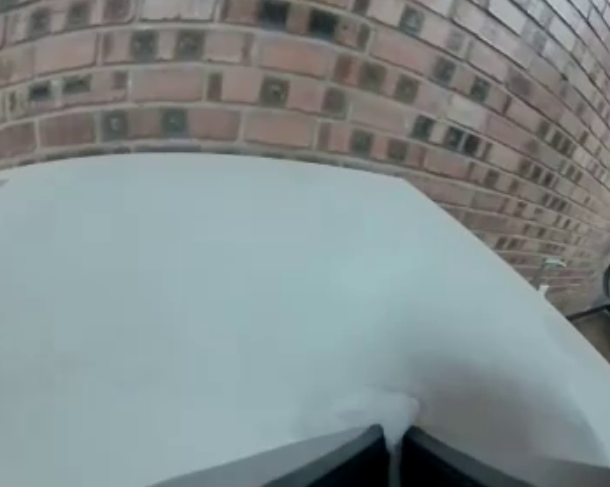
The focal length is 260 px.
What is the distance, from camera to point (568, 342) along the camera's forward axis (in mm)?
146

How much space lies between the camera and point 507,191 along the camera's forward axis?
0.596 m

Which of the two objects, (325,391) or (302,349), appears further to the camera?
(302,349)

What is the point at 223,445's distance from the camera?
0.090 metres

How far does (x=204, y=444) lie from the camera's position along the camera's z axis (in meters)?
0.090

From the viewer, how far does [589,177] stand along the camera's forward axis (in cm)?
60.6

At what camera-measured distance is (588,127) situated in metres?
0.502

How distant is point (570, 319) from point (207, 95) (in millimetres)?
2444

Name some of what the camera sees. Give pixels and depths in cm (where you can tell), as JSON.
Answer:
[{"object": "tissue", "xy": [375, 416]}, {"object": "table", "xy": [146, 321], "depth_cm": 14.3}]

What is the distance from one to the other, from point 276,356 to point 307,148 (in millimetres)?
423

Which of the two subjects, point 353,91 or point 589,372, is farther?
point 353,91

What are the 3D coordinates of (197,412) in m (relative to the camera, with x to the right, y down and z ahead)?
(-0.051, 0.069, 0.102)

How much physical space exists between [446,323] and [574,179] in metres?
0.951

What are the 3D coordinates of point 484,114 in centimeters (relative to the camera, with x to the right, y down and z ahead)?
(36.8, -30.8, 48.0)

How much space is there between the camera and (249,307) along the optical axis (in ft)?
0.525

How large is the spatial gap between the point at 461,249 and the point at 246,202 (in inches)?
9.76

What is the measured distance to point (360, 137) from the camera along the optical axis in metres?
0.489

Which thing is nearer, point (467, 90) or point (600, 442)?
point (600, 442)
